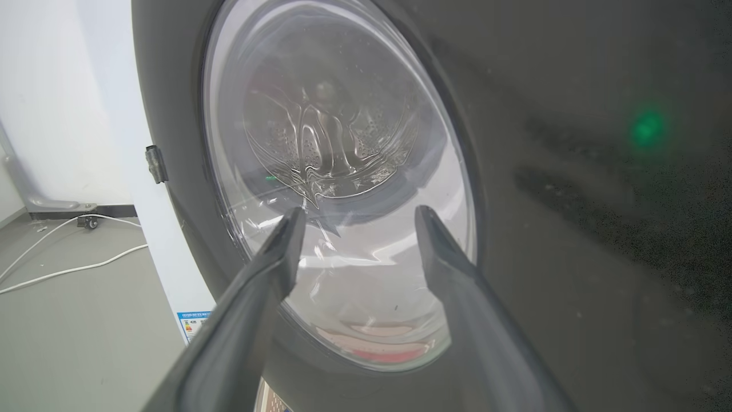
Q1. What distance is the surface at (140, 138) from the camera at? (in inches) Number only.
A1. 13.8

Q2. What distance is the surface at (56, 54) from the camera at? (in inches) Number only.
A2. 28.4

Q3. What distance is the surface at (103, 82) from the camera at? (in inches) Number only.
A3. 12.5

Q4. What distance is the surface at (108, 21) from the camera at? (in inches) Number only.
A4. 11.4

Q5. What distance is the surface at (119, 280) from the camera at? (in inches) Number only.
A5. 29.6

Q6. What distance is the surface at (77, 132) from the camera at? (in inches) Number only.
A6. 32.8

